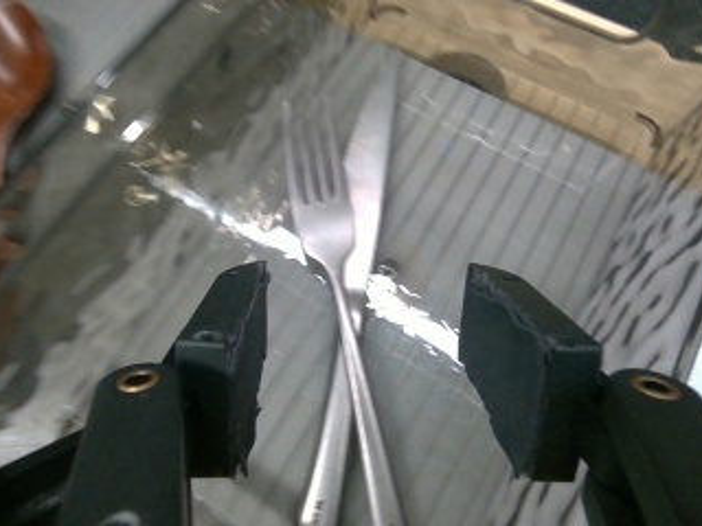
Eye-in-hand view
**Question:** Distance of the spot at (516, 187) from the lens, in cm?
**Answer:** Around 21.3 centimeters.

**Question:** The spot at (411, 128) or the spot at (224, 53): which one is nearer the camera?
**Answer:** Closer: the spot at (224, 53)

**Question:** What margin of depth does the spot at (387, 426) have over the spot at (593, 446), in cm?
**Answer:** It's 10.8 centimeters farther away.

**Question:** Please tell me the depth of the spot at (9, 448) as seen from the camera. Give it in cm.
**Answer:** That's 16.9 centimeters.

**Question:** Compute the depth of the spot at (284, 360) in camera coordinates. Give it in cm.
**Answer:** Roughly 18.3 centimeters.

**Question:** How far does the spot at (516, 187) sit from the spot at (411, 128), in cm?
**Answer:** I get 5.3 centimeters.

